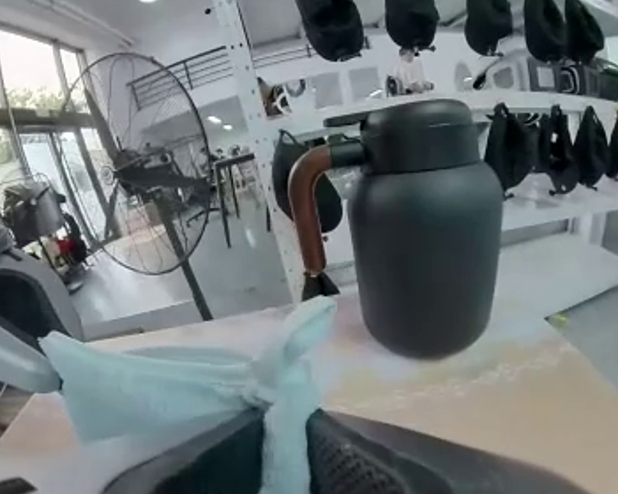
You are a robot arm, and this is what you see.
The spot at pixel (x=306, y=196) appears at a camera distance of 0.233 meters.
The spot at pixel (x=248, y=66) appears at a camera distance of 0.583 meters.
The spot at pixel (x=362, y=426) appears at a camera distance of 0.082 meters.
